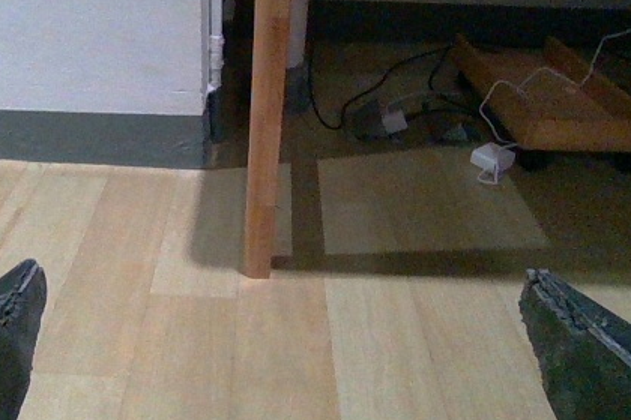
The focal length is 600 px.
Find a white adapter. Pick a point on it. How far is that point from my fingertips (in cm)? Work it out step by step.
Where the fingertips would meet: pixel (281, 287), depth ≈ 10.2 cm
White adapter: pixel (492, 159), depth ≈ 109.4 cm
Ahead = object depth − fingertip depth = 109.4 − 10.2 = 99.2 cm
Right of the fingertips ≈ 47.2 cm
Down from the fingertips ≈ -2.4 cm
Total distance = √(ahead² + right² + down²) = √(99.2² + 47.2² + (-2.4)²) = 109.9 cm
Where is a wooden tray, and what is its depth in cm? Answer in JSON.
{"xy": [558, 116], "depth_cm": 113.0}
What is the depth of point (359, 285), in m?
0.849
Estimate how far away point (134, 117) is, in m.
1.081
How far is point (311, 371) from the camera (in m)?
0.718
